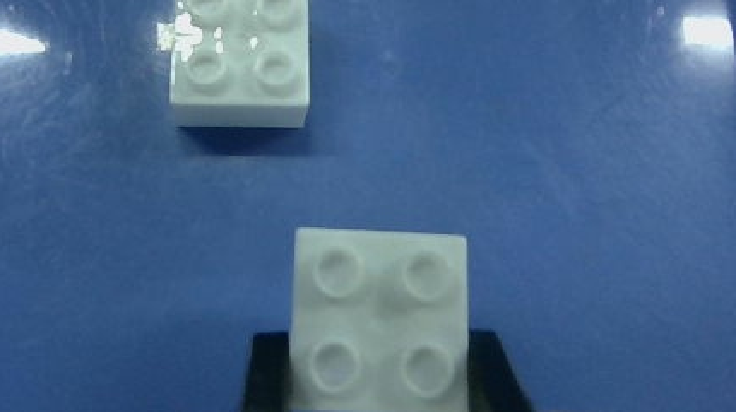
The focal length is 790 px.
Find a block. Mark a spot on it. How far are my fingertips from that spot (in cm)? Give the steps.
Where the fingertips would meet: at (375, 387), depth: about 16.0 cm
Block: at (377, 334), depth: about 14.2 cm
Forward = object depth - fingertip depth = 14.2 - 16.0 = -1.8 cm
Right of the fingertips: about -0.1 cm
Down from the fingertips: about -1.6 cm
Straight-line distance = sqrt(forward^2 + right^2 + down^2) = sqrt((-1.8)^2 + (-0.1)^2 + (-1.6)^2) = 2.4 cm
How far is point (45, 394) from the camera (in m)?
0.17
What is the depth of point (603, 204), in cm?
20.0
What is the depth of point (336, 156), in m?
0.20
